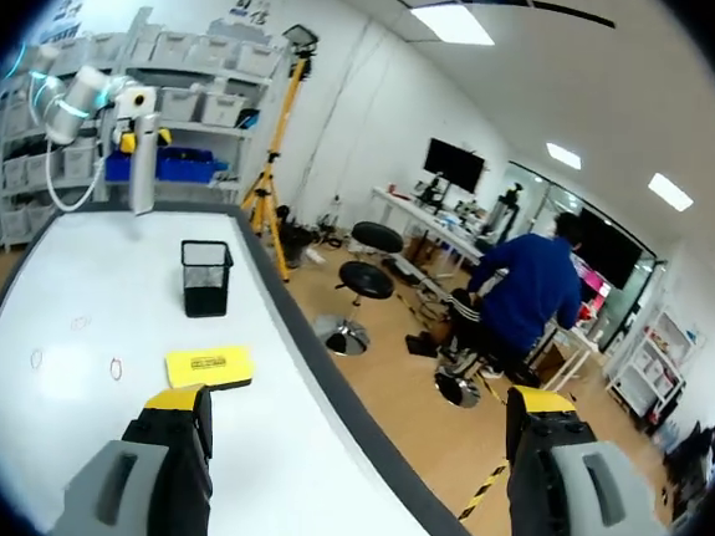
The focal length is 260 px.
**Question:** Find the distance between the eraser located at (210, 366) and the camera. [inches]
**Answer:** 10.4 in

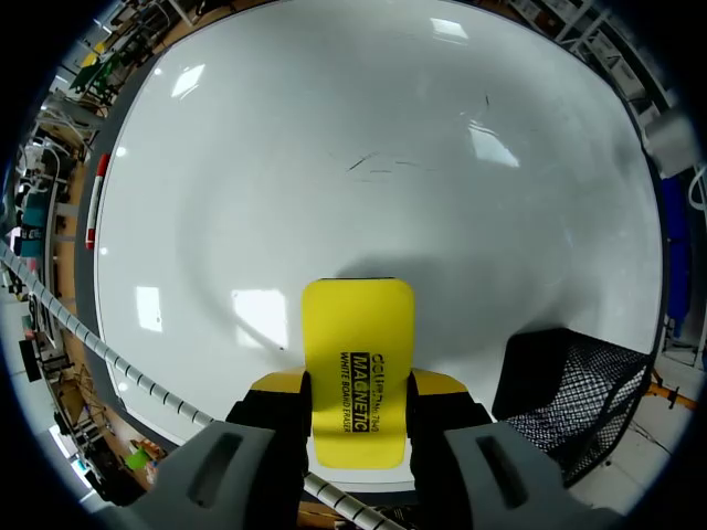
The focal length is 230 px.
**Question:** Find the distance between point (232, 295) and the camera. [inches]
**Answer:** 5.6 in

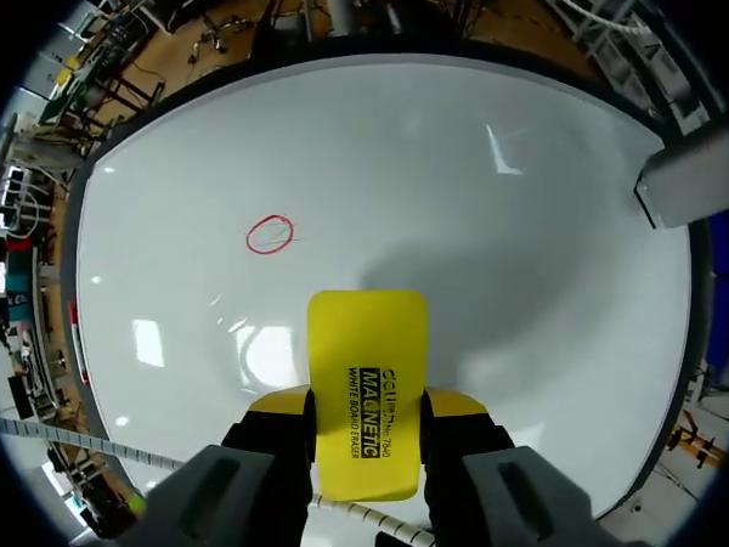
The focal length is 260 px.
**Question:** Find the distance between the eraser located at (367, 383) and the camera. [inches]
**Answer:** 3.7 in

